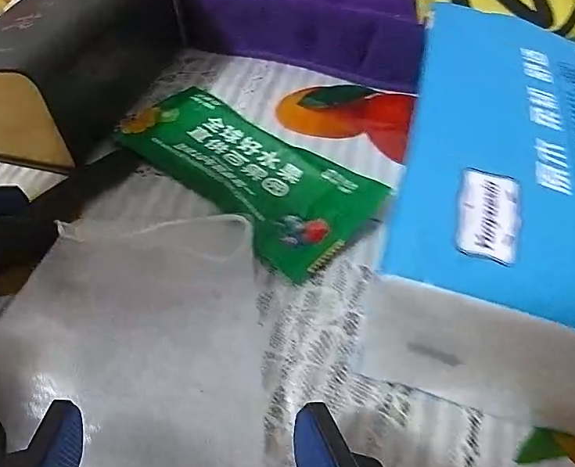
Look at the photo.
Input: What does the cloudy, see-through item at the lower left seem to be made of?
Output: Translucent plastic
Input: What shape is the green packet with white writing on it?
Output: It is a flat, elongated rectangle.
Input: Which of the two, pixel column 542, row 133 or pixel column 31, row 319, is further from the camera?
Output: It's pixel column 31, row 319.
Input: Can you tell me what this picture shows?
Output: A green packet with white Chinese writing lies on a surface printed with fruit and text, next to a cloudy plastic item, a blue and white package and some dark objects.
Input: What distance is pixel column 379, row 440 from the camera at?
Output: The camera is 5.3 in from pixel column 379, row 440.
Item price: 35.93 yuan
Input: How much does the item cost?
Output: 35.93 yuan
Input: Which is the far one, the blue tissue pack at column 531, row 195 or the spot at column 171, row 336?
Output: My answer is the spot at column 171, row 336.
